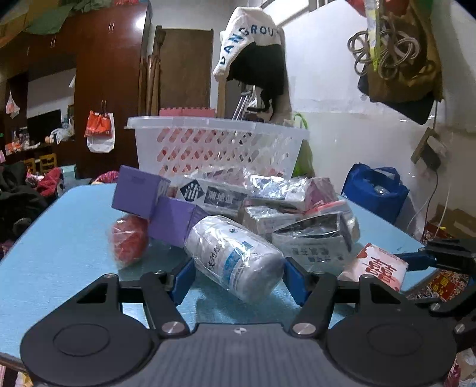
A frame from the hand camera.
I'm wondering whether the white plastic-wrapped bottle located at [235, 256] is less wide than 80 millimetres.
yes

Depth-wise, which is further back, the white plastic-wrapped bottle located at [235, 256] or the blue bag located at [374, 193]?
the blue bag

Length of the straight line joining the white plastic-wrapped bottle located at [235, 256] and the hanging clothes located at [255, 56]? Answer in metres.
1.428 metres

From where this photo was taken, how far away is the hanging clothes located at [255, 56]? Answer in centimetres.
114.4 centimetres

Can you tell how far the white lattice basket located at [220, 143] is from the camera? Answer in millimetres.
291 millimetres

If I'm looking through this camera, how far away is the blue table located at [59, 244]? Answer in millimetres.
191 millimetres

